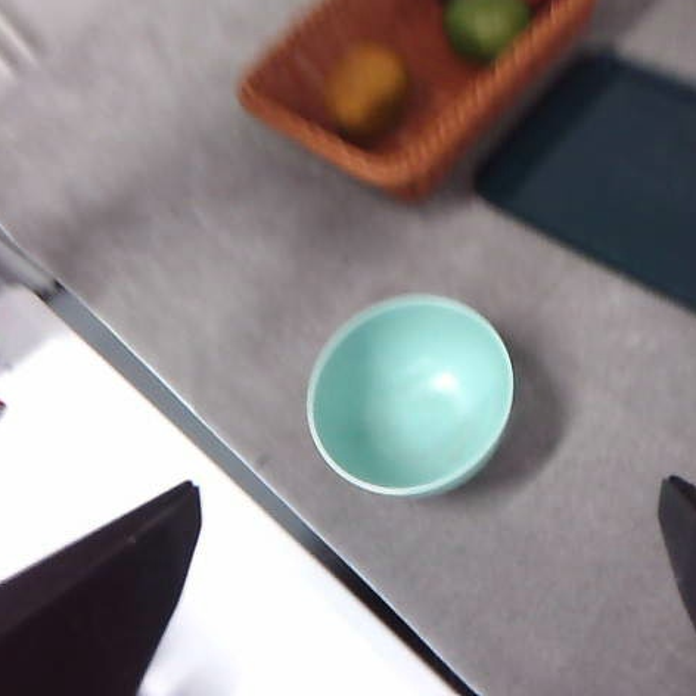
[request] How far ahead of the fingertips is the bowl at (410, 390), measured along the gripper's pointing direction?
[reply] Around 28.5 centimetres to go.
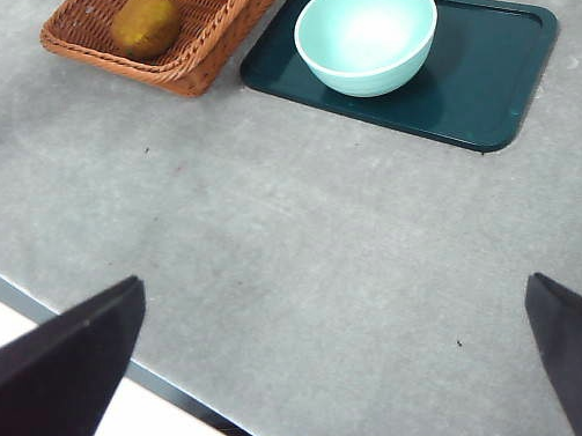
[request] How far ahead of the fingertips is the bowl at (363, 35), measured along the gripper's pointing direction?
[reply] Around 38.9 centimetres to go.
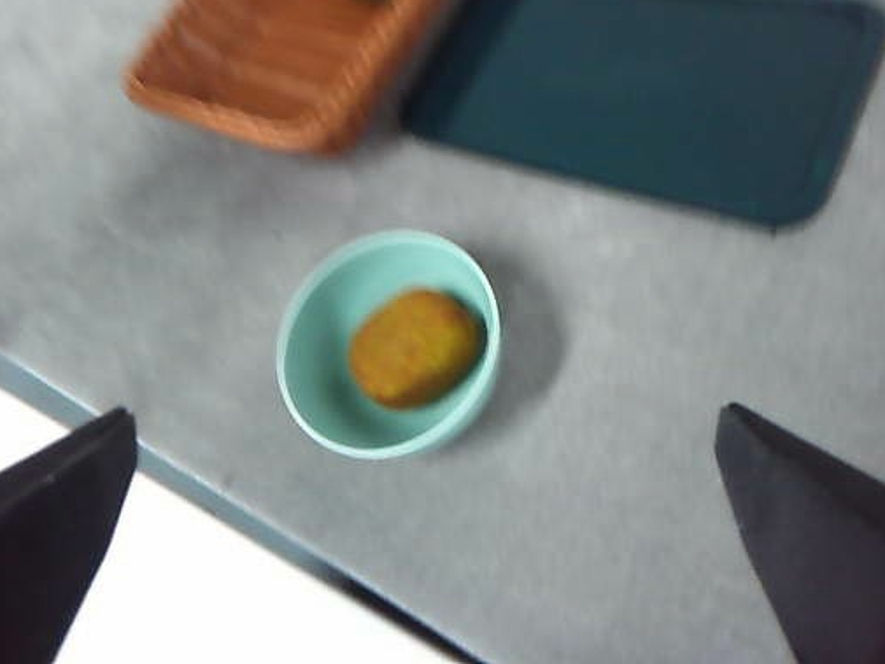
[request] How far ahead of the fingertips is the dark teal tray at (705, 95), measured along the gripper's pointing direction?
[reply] Around 35.7 centimetres to go.
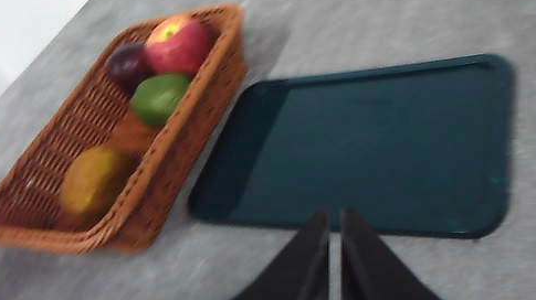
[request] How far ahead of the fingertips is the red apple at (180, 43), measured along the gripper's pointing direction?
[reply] Around 38.5 centimetres to go.
